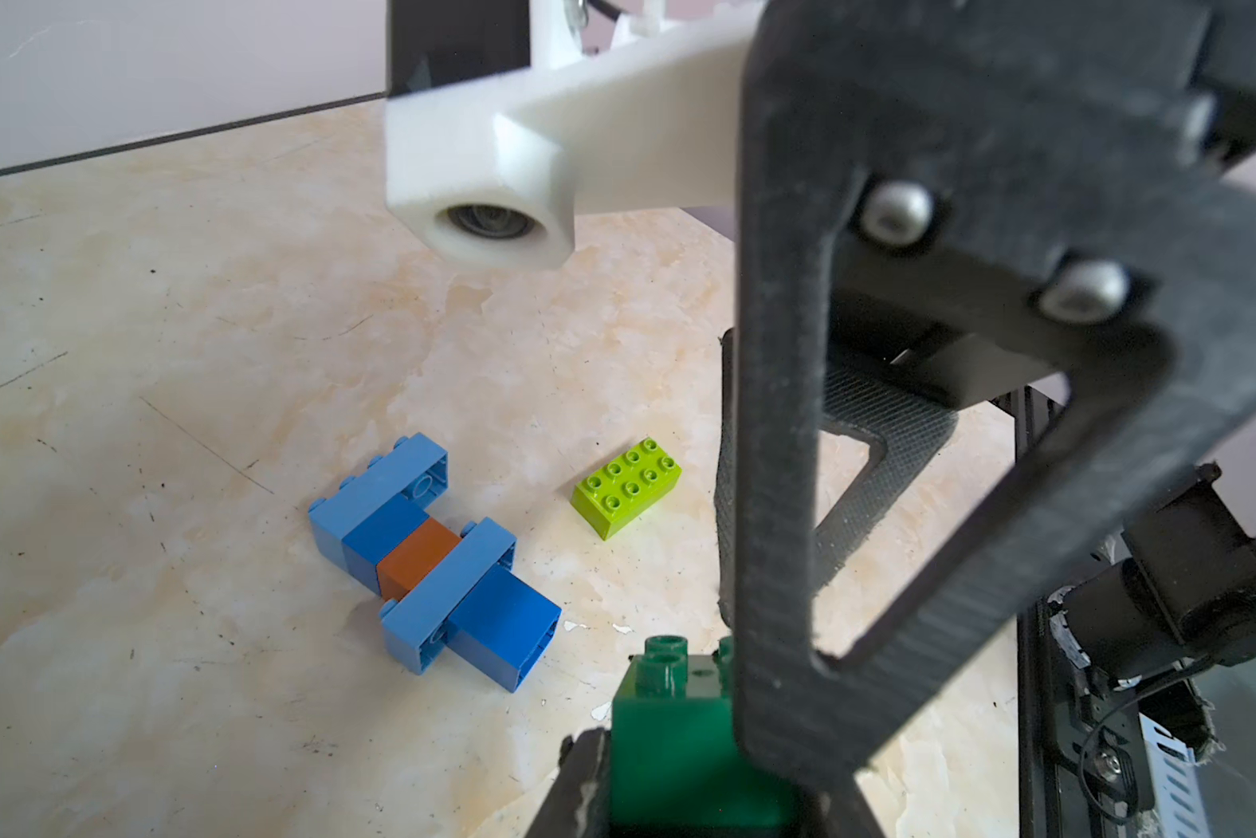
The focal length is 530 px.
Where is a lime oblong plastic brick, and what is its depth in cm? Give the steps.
Location: (627, 486)
Edges: (583, 517), (668, 454)
Apparent size = sqrt((668 - 583)^2 + (517 - 454)^2) = 106 px
Real size: about 6.6 cm
Depth = focal length * real size / apparent size = 530 * 6.6 / 106 = 33.0 cm
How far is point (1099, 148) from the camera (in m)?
0.050
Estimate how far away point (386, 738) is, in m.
0.224
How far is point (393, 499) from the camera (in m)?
0.254
